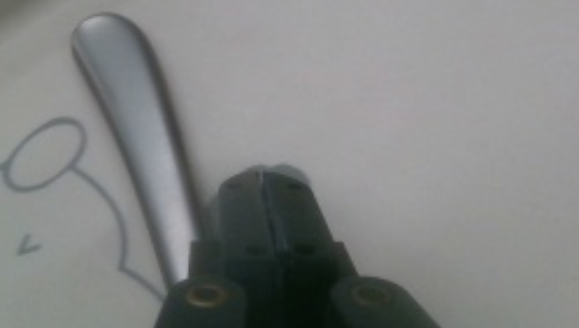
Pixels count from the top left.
* **the metal utensil handle at <138, 115> depth (from camera):** 114 mm.
* **the surface at <356, 54> distance to camera:** 131 mm.
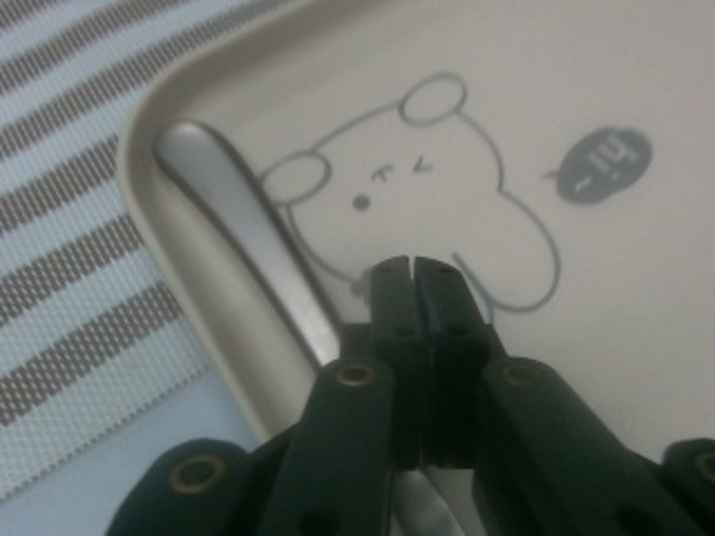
* **the bear drawing at <427, 182> depth (from camera):** 130 mm.
* **the surface at <633, 119> distance to camera:** 137 mm.
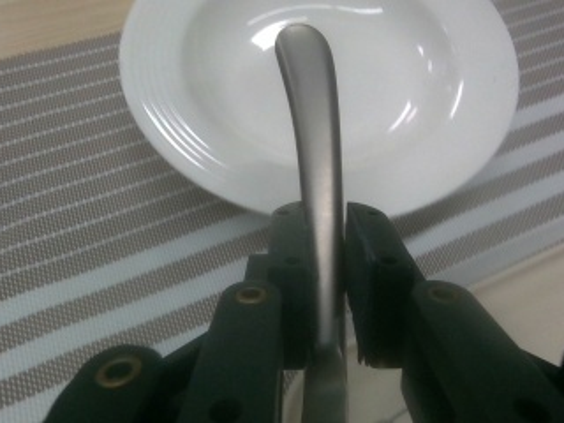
* **the metal utensil handle at <314, 150> depth (from camera):** 97 mm.
* **the surface at <536, 378> distance to camera:** 52 mm.
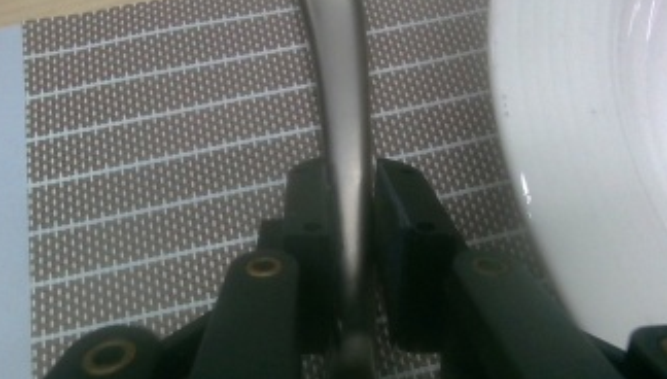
* **the striped placemat at <159, 149> depth (from camera):** 113 mm.
* **the utensil at <336, 54> distance to camera:** 103 mm.
